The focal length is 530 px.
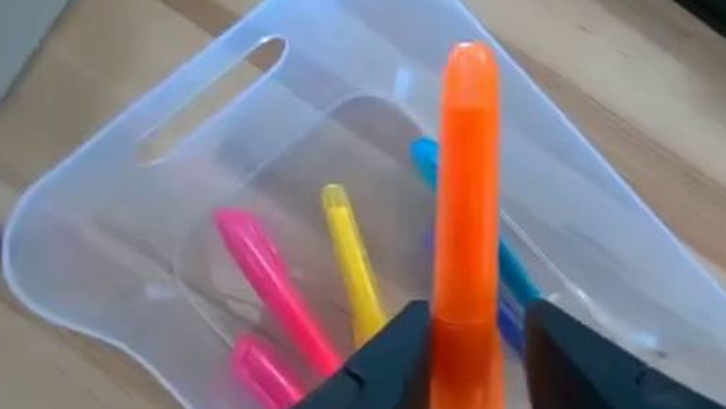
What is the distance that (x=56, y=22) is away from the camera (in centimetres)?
23.4

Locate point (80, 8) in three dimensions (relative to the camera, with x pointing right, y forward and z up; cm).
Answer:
(-11.3, 23.5, 7.9)

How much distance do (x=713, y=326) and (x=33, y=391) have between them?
278mm

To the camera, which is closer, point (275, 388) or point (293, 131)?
point (275, 388)

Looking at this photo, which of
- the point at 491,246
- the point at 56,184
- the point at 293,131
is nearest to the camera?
the point at 491,246

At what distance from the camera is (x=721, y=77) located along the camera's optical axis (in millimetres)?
229

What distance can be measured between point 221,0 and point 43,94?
80 mm

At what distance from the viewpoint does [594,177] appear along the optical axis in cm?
22.3

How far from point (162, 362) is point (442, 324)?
0.157m

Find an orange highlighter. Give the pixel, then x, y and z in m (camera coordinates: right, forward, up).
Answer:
(468, 229), at (0.019, 0.095, -0.005)

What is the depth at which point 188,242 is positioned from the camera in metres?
0.221

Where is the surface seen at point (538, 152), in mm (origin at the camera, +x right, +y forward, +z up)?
(77, 225, 22)

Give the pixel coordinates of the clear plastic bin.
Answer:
(113, 203)

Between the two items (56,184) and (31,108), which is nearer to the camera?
(56,184)

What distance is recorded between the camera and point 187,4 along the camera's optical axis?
0.773ft

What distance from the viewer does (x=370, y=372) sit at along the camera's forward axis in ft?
0.236

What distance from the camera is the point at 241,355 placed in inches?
8.25

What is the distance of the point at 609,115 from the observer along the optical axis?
227 millimetres

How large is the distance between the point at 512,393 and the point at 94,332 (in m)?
0.165
